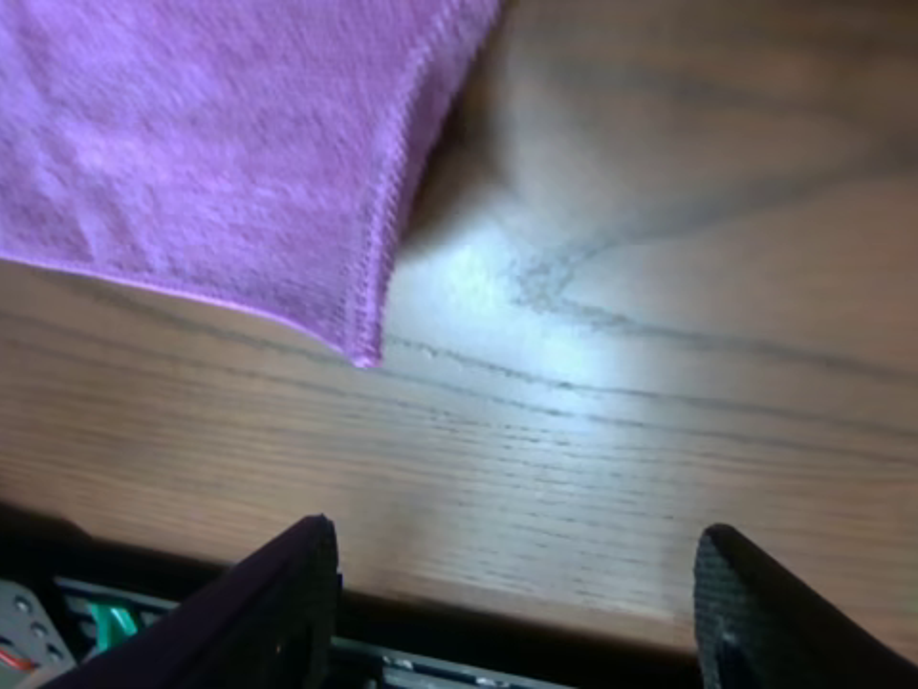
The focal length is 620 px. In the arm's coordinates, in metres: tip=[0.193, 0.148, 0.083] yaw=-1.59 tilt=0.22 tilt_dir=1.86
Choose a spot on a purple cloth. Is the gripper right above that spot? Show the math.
Purple cloth: at (169, 146)
Where the gripper would land: (587, 306)
Offset right in the image ≈ -0.126 m
Offset up in the image ≈ 0.041 m
Image right, in the arm's axes = (cos(yaw), sin(yaw)) = (cos(-1.59), sin(-1.59)) = (-0.019, -1.000)
Image up, in the arm's axes = (-sin(yaw), cos(yaw)) = (1.000, -0.019)
Move = offset right × image right + offset up × image up = -0.126 × (-0.019, -1.000) + 0.041 × (1.000, -0.019) = (0.043, 0.125) m
Target = tip + move = (0.193, 0.148) + (0.043, 0.125) = (0.236, 0.273) m
Distance to move = √(0.043² + 0.125²) = 0.132 m
Lined up (within 0.02 m)? 0.132 ≥ 0.02, so no
